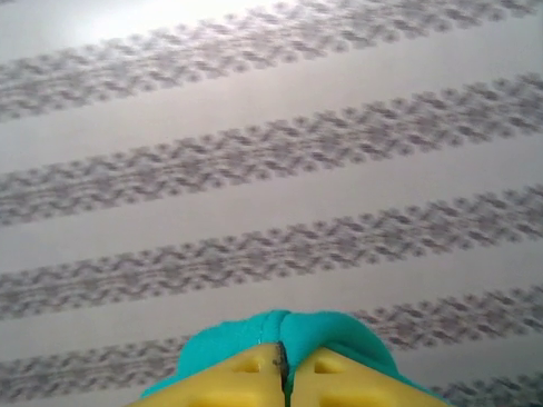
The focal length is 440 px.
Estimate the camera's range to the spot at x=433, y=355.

About 592 mm

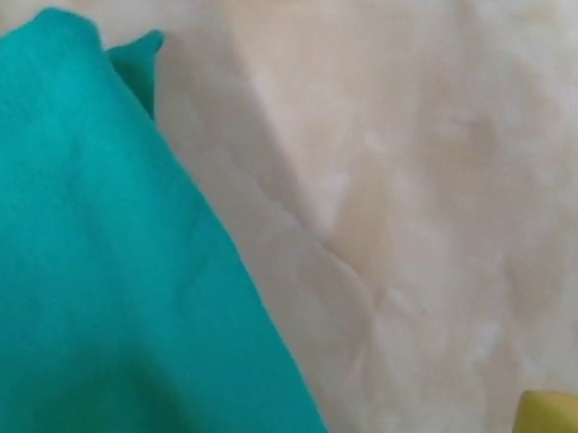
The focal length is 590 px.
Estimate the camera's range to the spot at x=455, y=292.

About 227 mm

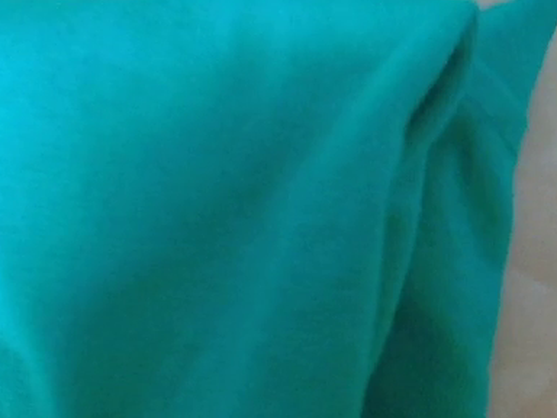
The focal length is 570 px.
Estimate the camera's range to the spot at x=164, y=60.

About 100 mm

